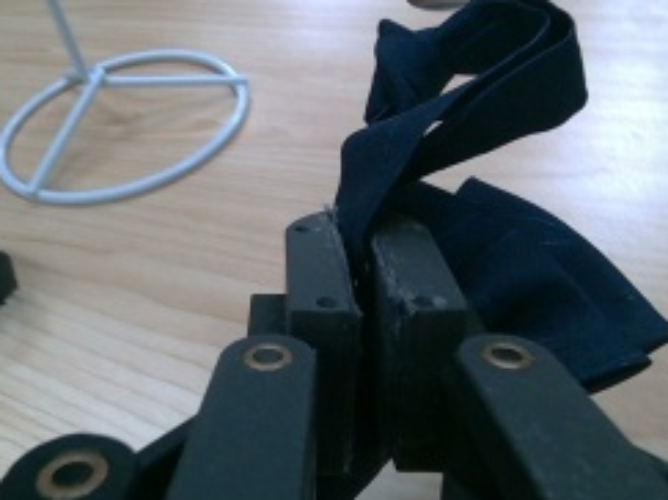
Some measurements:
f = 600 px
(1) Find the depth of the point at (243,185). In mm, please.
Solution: 268mm
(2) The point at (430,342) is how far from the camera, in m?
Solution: 0.077m
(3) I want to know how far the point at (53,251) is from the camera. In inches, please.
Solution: 9.9in
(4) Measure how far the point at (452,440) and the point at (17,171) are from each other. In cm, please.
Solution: 28.8cm
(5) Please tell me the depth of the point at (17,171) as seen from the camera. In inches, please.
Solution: 11.6in
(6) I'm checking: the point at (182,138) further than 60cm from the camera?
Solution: No
